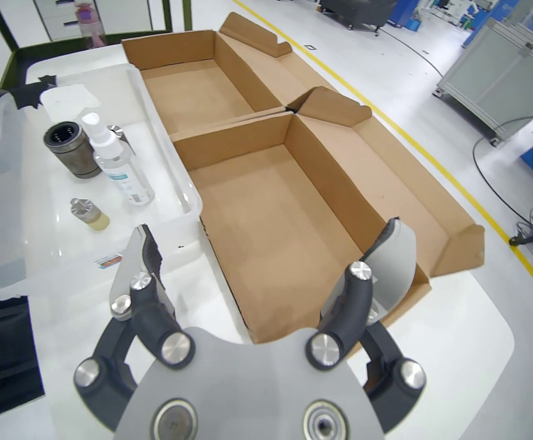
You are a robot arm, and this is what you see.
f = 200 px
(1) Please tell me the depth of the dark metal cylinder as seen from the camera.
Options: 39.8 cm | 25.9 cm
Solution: 25.9 cm
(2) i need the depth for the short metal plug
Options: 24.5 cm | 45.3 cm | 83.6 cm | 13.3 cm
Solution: 24.5 cm
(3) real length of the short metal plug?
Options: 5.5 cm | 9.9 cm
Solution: 5.5 cm
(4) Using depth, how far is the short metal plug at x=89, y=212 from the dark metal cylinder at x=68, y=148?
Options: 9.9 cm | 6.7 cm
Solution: 9.9 cm
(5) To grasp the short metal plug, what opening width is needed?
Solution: 2.6 cm
